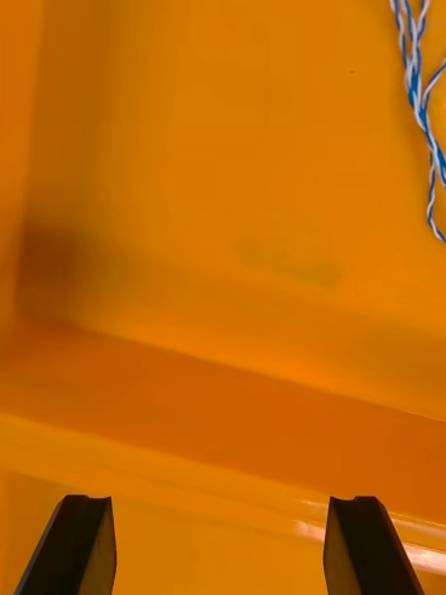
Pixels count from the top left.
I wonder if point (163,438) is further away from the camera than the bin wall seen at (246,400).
Nope

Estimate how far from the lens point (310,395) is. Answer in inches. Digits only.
10.0

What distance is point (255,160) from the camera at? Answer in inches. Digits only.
8.0

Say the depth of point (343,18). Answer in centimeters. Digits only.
17.7

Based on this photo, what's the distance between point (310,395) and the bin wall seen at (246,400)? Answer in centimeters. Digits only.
3.8

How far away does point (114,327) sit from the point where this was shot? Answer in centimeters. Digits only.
24.7

